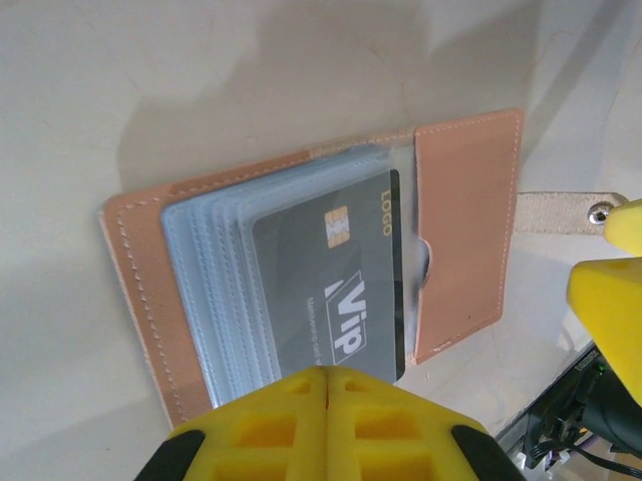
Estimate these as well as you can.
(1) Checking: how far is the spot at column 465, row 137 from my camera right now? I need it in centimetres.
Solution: It's 15.2 centimetres away.
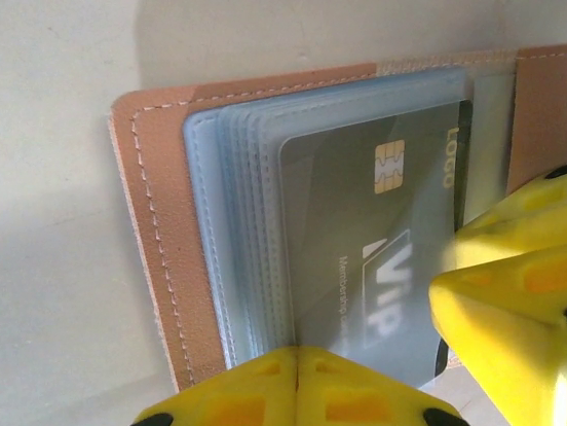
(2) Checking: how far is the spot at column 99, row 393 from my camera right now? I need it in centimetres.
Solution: It's 8.9 centimetres away.
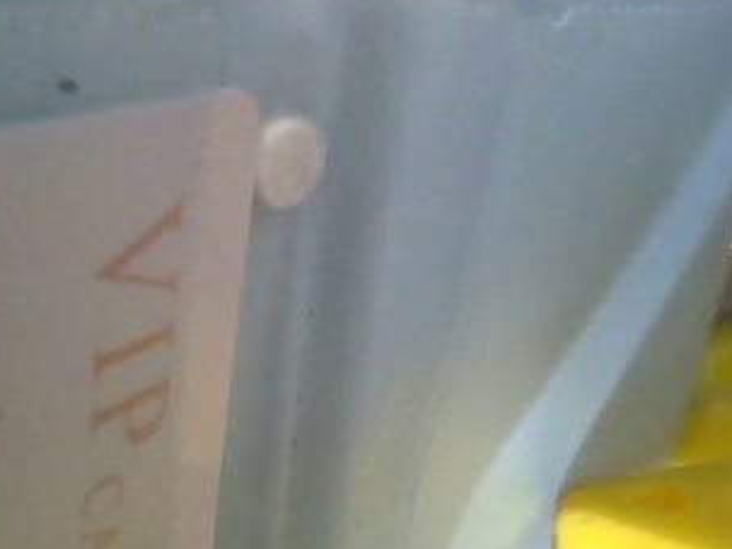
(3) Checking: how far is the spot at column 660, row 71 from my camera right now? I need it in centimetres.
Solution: It's 9.2 centimetres away.
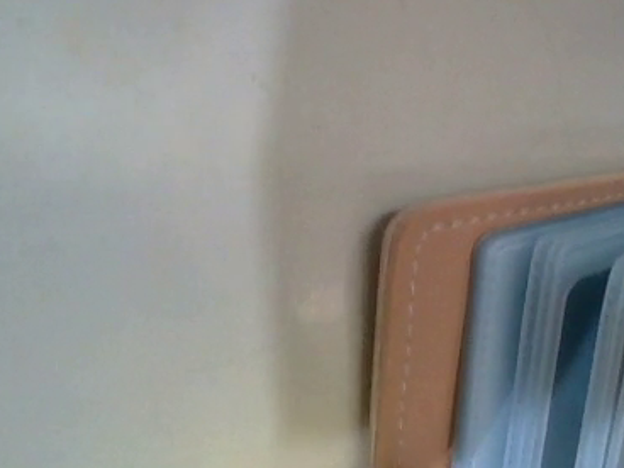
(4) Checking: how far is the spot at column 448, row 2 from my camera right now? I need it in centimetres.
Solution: It's 7.7 centimetres away.
